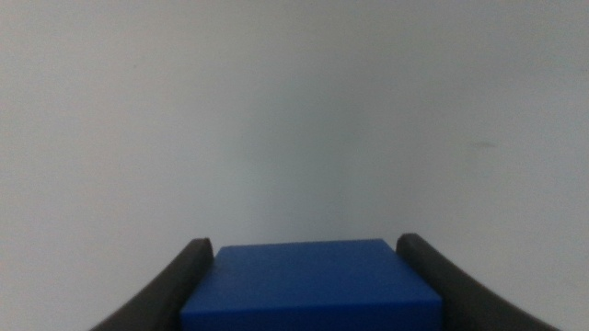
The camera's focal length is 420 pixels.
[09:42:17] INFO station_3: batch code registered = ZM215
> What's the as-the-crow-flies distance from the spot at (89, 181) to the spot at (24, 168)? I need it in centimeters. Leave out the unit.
2.4
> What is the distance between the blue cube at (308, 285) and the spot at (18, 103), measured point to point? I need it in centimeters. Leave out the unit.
12.8
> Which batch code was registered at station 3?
The batch code registered was ZM215.
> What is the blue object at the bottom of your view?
A plain block
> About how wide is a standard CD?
About 12 centimetres
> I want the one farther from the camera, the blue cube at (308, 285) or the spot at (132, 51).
spot at (132, 51)
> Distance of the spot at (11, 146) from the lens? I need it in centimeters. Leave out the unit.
15.4
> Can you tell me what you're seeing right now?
I see a blue block between my two dark gripper fingers, in front of a plain pale grey surface with a few faint marks.
